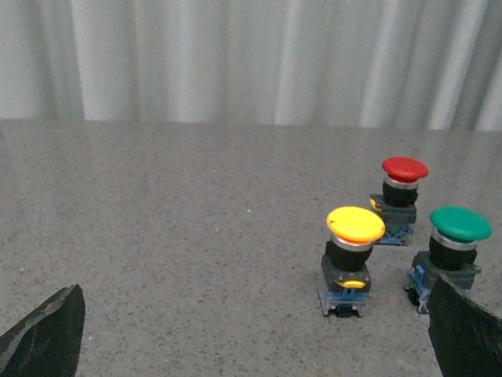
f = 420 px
Should a centred tool travel towards or away from the right side of the frame to grab the red button seen at (407,170)?
=> towards
For someone opposite the camera, to bring the yellow button seen at (359,226) closer to the green button seen at (456,222), should I say move it to your left or right?
=> left
If the frame were rotated by one half-turn, where would the yellow button seen at (359,226) sit relative to the green button seen at (456,222), left or right?
=> right
Which direction, right or left, would you tug the red button seen at (407,170) to get it nearer the middle of the image?
=> left
